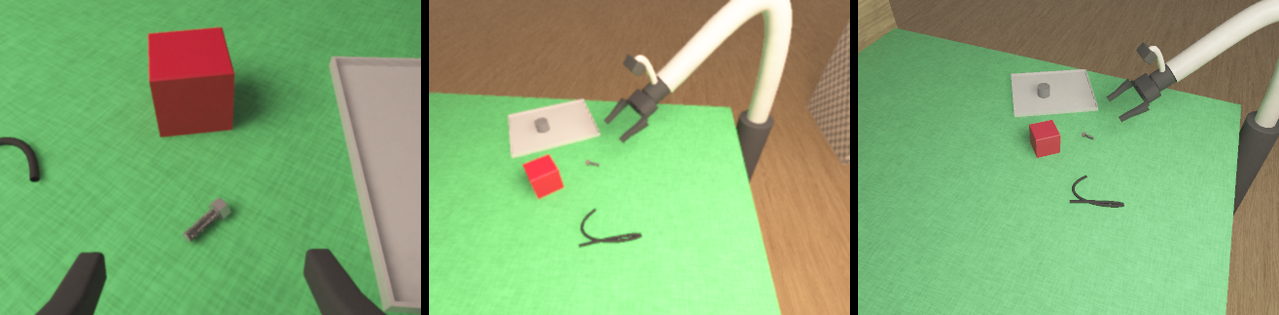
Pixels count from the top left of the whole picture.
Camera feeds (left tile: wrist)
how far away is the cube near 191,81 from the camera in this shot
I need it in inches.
about 9.4 inches
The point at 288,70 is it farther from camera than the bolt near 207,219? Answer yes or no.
yes
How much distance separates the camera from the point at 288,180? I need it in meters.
about 0.250 meters
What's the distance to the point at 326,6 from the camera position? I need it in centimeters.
about 40.2 centimeters
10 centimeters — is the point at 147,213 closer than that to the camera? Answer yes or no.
no
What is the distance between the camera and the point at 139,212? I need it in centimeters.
about 23.5 centimeters
